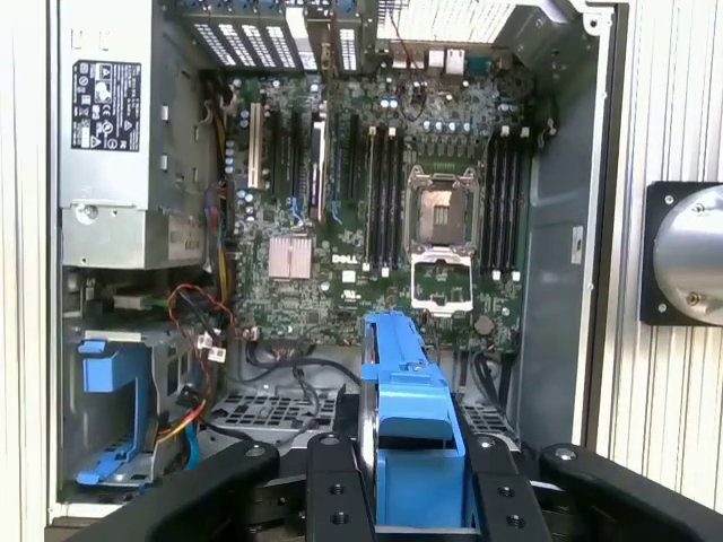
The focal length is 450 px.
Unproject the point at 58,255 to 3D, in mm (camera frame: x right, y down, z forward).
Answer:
(-228, -16, 334)

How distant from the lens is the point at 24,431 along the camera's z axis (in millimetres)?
346

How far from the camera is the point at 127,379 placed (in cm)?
37.0

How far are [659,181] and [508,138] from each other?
7.23 inches

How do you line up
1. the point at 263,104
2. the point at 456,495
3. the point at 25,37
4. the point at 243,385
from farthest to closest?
the point at 243,385
the point at 263,104
the point at 25,37
the point at 456,495

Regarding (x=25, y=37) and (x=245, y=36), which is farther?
(x=245, y=36)

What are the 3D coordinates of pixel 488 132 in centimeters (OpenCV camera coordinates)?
(13.3, -15.1, 46.4)

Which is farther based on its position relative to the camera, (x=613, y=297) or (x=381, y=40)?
(x=613, y=297)

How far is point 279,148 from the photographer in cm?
47.1

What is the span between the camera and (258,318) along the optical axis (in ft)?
1.593

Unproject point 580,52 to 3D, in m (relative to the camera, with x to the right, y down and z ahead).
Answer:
(0.179, -0.184, 0.361)

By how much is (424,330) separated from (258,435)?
0.196 m

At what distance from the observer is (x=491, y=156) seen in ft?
1.545

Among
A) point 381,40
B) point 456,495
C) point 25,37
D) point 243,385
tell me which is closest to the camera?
point 456,495

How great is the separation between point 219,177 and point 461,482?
0.434 metres

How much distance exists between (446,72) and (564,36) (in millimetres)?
117

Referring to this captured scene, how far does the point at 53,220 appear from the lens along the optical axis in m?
0.330

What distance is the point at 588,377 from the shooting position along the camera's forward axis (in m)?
0.336

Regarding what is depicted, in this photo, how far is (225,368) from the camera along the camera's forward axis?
0.496 metres

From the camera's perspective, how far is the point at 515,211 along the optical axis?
1.555 ft

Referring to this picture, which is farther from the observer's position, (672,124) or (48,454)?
(672,124)

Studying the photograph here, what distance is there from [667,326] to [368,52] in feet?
1.471
